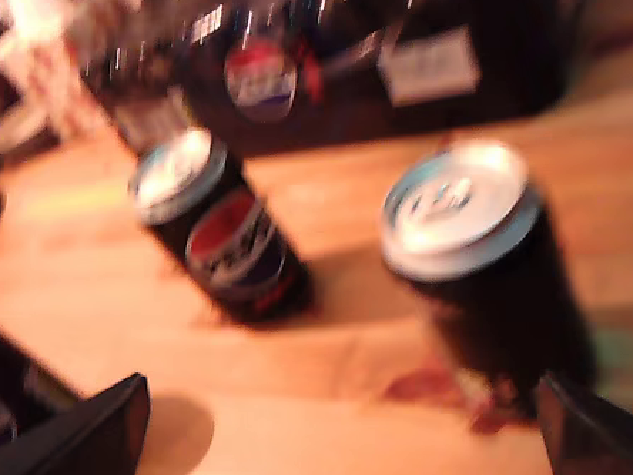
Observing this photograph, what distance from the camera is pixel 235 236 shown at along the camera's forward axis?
353mm

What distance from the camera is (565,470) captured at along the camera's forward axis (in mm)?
116

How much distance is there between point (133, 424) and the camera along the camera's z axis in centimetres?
12.1

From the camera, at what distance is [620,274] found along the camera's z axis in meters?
0.310

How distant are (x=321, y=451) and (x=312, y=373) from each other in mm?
50

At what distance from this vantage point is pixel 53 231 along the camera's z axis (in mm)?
631

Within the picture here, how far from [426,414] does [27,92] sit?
0.629 meters

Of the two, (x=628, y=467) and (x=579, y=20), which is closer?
(x=628, y=467)

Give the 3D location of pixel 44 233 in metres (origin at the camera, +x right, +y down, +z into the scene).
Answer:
(-0.264, -0.004, 0.637)

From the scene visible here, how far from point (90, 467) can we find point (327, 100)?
1.299ft

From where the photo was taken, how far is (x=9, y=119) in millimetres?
871

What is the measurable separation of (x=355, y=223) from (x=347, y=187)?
43 mm

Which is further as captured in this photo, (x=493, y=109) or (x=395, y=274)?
(x=493, y=109)

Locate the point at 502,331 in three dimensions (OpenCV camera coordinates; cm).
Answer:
(6.7, 3.4, 23.1)

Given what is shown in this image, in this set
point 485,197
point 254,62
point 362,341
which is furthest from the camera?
point 254,62

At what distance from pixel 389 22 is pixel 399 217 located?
0.715 feet

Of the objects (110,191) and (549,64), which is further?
(110,191)

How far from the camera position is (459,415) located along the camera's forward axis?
295 millimetres

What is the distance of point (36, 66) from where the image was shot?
2.328 feet

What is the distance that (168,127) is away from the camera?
1.834ft

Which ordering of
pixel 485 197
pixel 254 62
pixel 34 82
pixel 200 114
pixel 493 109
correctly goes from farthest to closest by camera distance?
pixel 34 82
pixel 200 114
pixel 254 62
pixel 493 109
pixel 485 197

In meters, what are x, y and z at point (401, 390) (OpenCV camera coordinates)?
(0.042, 0.076, 0.320)

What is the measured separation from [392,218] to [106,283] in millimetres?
344
